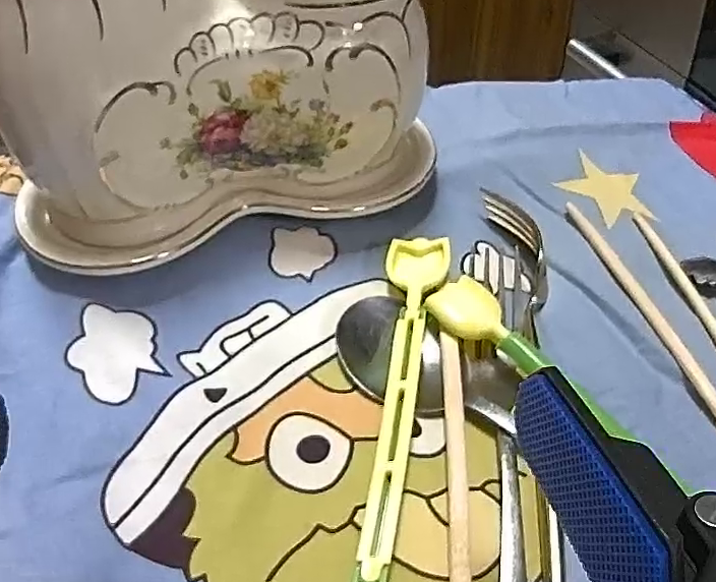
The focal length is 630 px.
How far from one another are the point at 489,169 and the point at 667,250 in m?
0.10

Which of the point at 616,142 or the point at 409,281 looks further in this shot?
the point at 616,142

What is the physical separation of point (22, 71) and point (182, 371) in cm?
11.6

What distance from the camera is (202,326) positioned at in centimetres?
23.4

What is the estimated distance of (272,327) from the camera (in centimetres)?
23.5

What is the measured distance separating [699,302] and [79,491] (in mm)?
247

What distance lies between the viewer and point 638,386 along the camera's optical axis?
0.22m

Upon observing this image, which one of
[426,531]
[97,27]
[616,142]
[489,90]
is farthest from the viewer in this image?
[489,90]

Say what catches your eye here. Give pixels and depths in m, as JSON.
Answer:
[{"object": "cream two-pot ceramic utensil holder", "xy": [191, 65], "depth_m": 0.187}, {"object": "metal spoon", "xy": [369, 350], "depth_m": 0.223}, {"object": "yellow-green plastic utensil", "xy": [400, 421], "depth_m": 0.199}]

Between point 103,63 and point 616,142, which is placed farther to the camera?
point 616,142

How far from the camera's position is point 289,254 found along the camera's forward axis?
0.857ft

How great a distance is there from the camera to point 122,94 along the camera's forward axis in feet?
0.58

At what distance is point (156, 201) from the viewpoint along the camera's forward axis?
21.9cm

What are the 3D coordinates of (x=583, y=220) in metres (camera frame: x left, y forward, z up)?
(-0.103, 0.271, 0.029)

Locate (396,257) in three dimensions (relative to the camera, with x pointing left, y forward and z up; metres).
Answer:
(-0.015, 0.248, 0.013)

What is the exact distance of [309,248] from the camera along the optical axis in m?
0.26

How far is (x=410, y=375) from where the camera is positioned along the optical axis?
0.684 feet
